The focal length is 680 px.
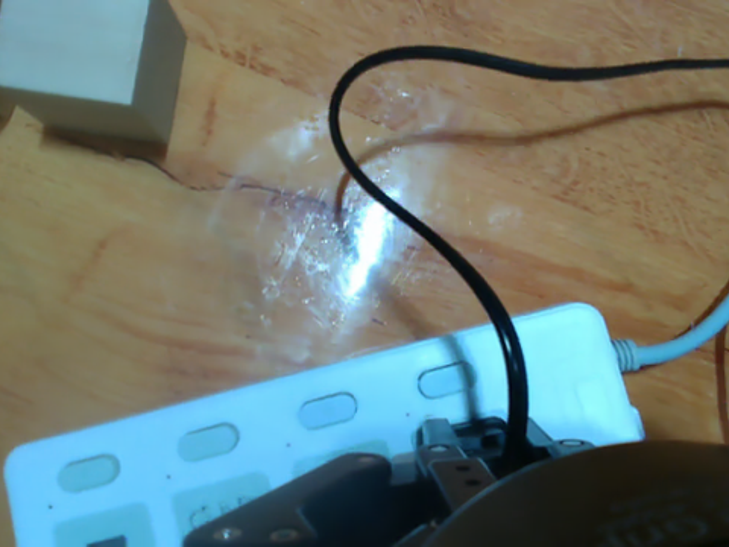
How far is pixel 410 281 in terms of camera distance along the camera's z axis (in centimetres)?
28.2

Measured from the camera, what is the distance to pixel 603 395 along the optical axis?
0.20m

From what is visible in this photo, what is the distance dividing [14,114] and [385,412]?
0.677 ft

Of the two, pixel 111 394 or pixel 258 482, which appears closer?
pixel 258 482

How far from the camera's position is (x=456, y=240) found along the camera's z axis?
284 mm

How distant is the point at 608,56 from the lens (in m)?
0.29

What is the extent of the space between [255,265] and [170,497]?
0.381ft

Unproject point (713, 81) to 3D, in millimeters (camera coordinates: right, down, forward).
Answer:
(148, -81, 293)

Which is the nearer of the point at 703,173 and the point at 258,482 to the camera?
the point at 258,482

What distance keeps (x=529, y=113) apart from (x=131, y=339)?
189 millimetres

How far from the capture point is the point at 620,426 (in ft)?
0.64

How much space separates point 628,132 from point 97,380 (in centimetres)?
24.0

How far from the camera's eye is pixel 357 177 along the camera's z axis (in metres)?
0.29

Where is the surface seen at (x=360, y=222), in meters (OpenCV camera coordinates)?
(-0.002, -0.021, 0.284)

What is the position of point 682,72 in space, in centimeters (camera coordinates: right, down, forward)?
(13.5, -8.5, 29.4)

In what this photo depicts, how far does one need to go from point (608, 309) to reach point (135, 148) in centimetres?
20.6

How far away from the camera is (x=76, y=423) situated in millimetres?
273

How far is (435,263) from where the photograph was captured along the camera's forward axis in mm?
283

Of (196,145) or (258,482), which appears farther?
(196,145)

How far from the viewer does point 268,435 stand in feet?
0.62

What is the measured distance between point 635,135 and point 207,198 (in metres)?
0.18
